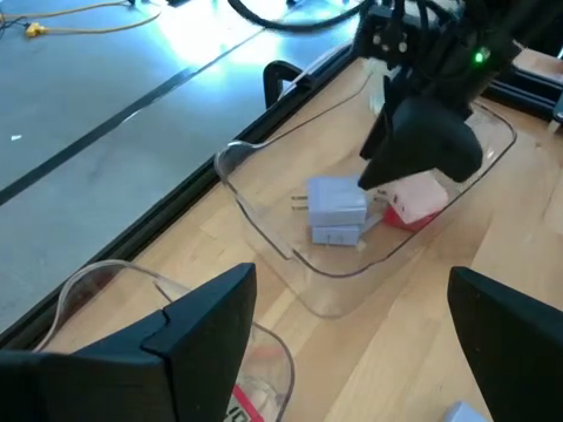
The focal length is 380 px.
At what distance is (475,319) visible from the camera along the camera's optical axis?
86mm

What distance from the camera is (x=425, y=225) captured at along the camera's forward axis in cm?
39.4

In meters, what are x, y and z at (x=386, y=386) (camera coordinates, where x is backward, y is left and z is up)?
(-0.310, -0.088, -0.147)

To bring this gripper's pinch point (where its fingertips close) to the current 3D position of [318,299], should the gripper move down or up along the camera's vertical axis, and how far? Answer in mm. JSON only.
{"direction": "down", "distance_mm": 65}

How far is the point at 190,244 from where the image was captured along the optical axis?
16.02 inches

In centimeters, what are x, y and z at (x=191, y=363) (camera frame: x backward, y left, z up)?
(-6.8, 1.6, -2.7)

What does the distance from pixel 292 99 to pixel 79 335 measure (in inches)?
14.66

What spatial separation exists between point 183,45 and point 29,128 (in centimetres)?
94.0

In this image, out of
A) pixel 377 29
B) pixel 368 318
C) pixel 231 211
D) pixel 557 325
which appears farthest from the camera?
pixel 231 211

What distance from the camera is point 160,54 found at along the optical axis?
2244mm

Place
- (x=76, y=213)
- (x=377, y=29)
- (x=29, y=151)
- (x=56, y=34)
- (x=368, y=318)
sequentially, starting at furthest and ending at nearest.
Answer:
(x=56, y=34)
(x=29, y=151)
(x=76, y=213)
(x=368, y=318)
(x=377, y=29)

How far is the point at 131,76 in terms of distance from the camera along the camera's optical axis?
6.957ft

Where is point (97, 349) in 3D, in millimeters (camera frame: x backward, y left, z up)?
(-63, 29, -22)

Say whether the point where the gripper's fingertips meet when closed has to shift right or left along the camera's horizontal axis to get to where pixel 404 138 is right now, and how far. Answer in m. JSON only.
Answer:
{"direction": "right", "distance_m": 0.061}

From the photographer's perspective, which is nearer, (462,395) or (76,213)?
(462,395)

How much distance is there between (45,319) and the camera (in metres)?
0.35

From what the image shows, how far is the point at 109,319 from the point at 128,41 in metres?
2.39

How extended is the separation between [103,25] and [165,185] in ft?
4.86

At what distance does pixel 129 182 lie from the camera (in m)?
1.65

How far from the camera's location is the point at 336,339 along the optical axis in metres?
0.34

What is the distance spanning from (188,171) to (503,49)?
1.52 m

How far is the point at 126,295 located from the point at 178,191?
0.12 meters

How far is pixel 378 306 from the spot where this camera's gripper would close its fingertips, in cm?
26.5

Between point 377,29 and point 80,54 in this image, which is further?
point 80,54

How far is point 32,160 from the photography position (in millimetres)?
1757

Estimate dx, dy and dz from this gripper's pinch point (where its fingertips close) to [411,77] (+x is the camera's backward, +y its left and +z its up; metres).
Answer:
(-0.166, -0.076, 0.119)

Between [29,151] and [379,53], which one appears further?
[29,151]
